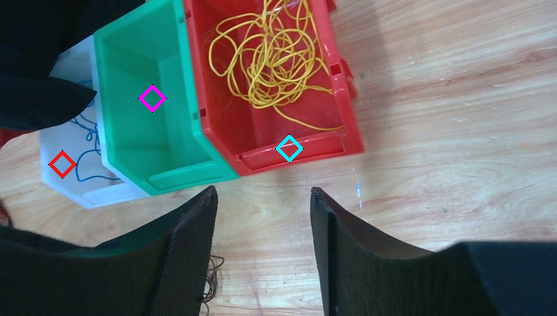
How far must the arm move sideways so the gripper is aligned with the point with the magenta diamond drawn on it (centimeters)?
left: 14.5
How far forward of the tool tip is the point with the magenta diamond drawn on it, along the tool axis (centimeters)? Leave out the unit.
19.3
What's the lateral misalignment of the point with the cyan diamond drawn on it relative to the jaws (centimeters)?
right: 1.8
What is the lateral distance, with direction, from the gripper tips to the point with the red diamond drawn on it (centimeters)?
left: 25.9
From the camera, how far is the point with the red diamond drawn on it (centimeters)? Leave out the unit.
34.6
